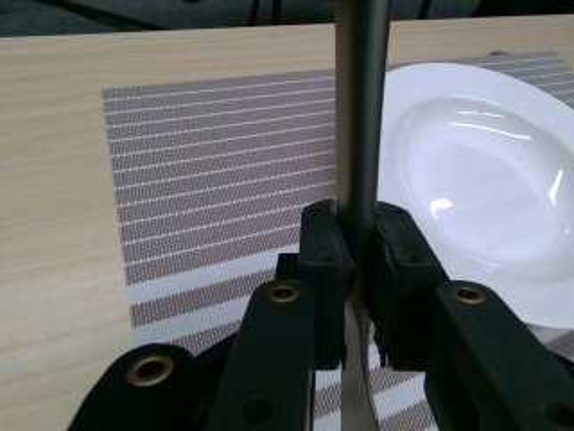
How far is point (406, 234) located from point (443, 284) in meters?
0.018

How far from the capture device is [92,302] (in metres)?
0.198

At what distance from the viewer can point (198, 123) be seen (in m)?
0.274

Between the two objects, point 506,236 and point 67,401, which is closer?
point 67,401

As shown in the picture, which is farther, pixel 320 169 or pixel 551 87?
pixel 551 87

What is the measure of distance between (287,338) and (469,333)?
2.9 centimetres

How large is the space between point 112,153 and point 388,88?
0.188 metres

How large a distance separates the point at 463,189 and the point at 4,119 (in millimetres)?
299

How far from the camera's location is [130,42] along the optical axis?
0.314m

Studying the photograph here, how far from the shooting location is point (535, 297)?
0.193m

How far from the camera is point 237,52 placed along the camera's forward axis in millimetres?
324

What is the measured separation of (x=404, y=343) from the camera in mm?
80

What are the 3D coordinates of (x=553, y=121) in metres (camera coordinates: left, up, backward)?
(-0.204, 0.072, -0.280)

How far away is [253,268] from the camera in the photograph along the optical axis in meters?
0.218

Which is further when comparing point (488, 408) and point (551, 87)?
point (551, 87)

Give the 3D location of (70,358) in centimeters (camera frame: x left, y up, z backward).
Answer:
(9.7, -6.4, -18.3)

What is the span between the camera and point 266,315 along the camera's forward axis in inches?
2.64

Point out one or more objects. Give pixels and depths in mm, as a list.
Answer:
- striped placemat [210,180]: 248 mm
- white plate [515,180]: 272 mm
